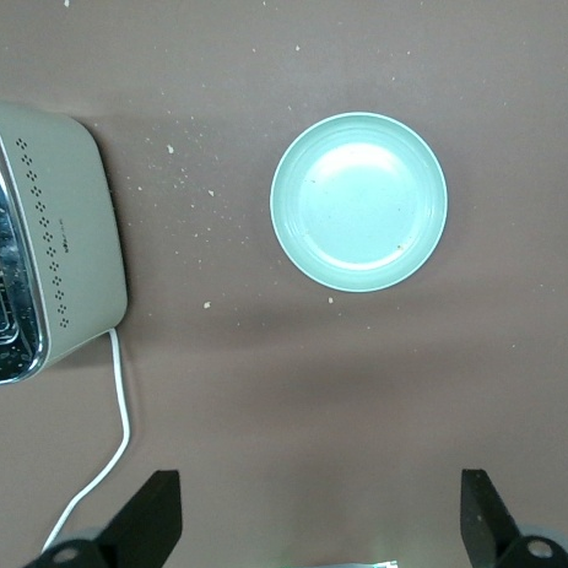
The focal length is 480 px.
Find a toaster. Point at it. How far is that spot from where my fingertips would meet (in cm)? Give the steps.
Where the fingertips would meet: pixel (322, 479), depth ≈ 16.4 cm
Toaster: pixel (31, 172), depth ≈ 40.1 cm
Ahead = object depth − fingertip depth = 40.1 − 16.4 = 23.7 cm
Right of the fingertips ≈ -26.3 cm
Down from the fingertips ≈ -17.1 cm
Distance = √(ahead² + right² + down²) = √(23.7² + (-26.3)² + (-17.1)²) = 39.3 cm
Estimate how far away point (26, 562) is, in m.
0.66
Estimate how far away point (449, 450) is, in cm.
63.3
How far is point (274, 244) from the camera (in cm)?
56.5
